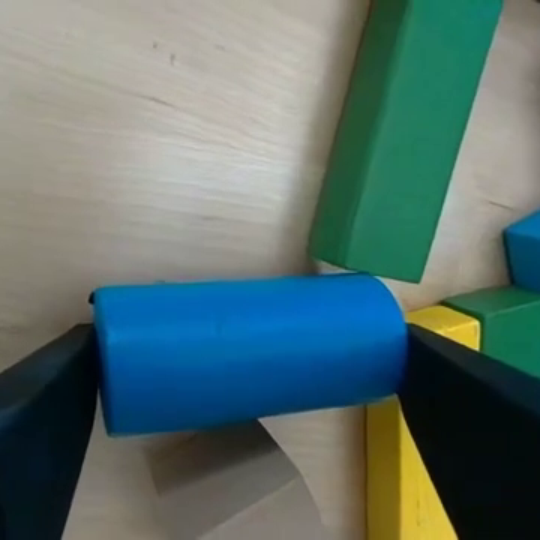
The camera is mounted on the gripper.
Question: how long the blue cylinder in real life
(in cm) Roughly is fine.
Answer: 6 centimeters

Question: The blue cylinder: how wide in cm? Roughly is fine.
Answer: 3 centimeters

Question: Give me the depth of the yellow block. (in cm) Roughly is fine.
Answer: 12 centimeters

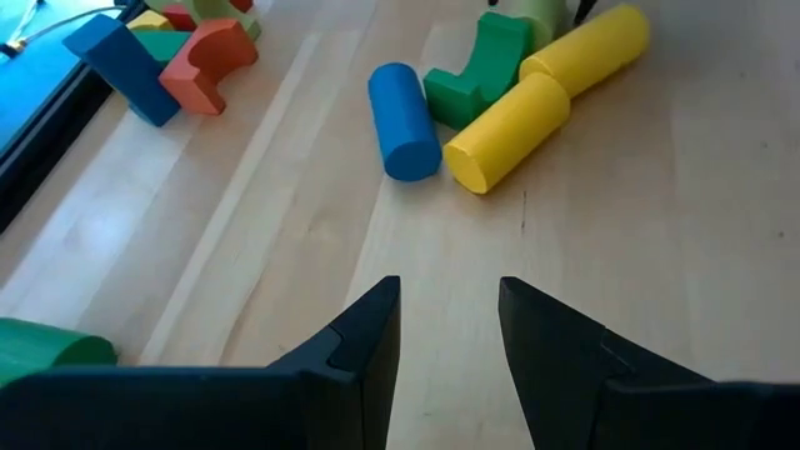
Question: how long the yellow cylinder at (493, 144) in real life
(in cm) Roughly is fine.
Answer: 7 centimeters

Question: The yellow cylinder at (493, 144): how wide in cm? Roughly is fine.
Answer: 3 centimeters

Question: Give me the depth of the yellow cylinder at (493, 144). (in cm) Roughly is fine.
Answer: 18 centimeters

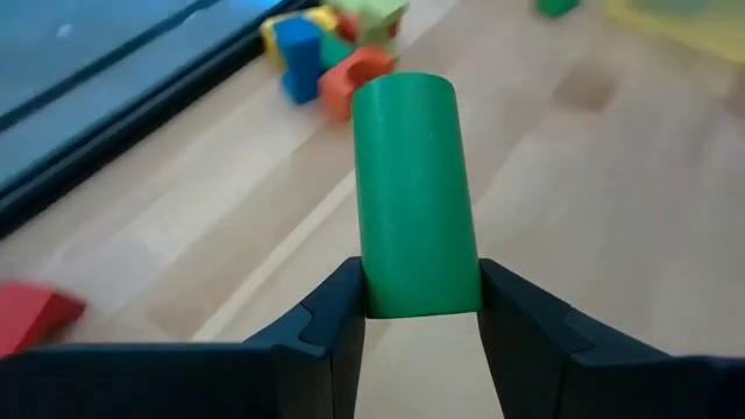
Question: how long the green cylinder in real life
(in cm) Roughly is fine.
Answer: 6 centimeters

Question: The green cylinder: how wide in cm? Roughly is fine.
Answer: 3 centimeters

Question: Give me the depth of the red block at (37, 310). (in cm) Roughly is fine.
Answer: 20 centimeters

